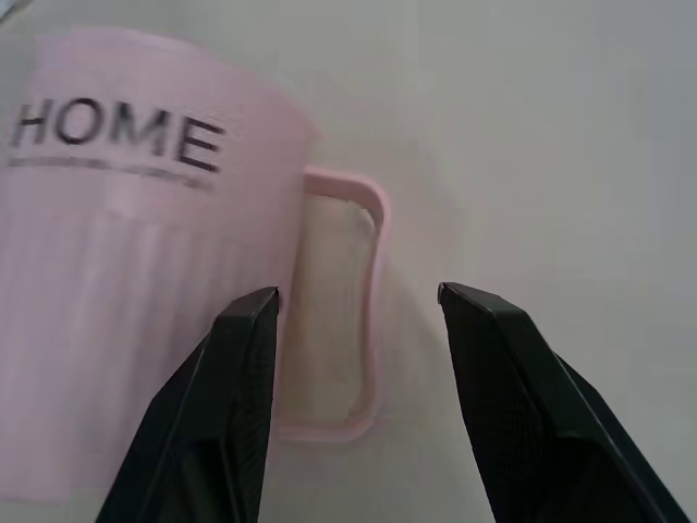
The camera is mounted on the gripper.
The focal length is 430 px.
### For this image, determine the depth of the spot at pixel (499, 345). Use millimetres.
72 millimeters

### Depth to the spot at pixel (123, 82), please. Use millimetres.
94 millimeters

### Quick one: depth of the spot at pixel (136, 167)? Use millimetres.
94 millimeters

